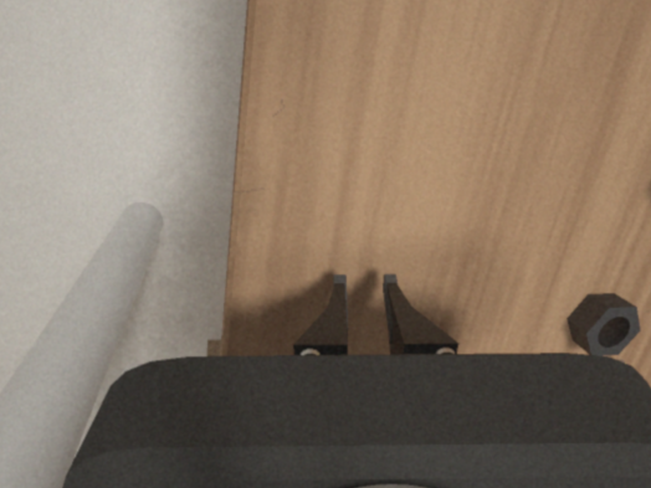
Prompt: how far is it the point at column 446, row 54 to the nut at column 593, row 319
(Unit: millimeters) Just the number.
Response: 133

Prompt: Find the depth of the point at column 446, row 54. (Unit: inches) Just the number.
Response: 6.1

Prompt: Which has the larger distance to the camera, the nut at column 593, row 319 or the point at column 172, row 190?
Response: point at column 172, row 190

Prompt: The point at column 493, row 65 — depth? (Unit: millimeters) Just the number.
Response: 159

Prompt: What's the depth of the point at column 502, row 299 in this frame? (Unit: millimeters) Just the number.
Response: 199

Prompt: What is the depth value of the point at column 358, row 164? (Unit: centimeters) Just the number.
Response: 16.3

